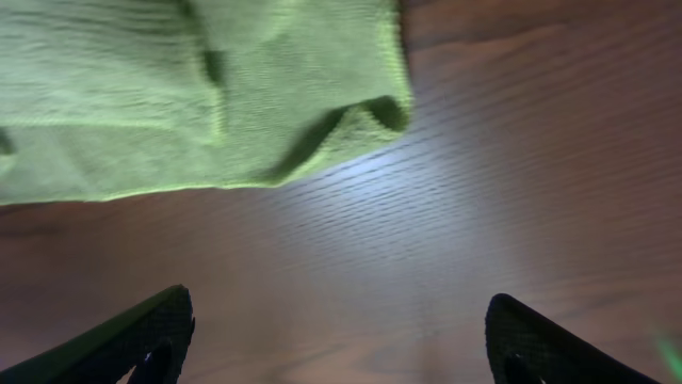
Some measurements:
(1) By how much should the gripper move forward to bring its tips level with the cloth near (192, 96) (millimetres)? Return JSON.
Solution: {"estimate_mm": 57}
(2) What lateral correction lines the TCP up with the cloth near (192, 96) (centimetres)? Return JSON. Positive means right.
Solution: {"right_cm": -5.4}
